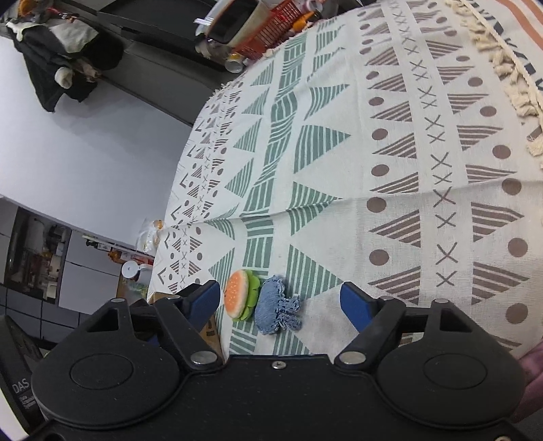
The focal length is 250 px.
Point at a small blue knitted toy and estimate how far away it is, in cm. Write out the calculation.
Location: (274, 311)
Endpoints: (273, 275), (278, 329)
Size in the image = sqrt((278 - 273)^2 + (329 - 275)^2) = 54 px
True size ≈ 5.6 cm
Distance from the camera = focal length * true size / size in the image = 250 * 5.6 / 54 = 25.9 cm
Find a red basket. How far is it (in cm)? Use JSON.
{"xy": [281, 17], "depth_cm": 45.5}
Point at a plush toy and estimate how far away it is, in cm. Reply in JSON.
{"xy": [242, 285], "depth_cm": 27.0}
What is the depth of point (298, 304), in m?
0.235
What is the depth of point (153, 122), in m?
1.420
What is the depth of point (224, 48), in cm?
64.1
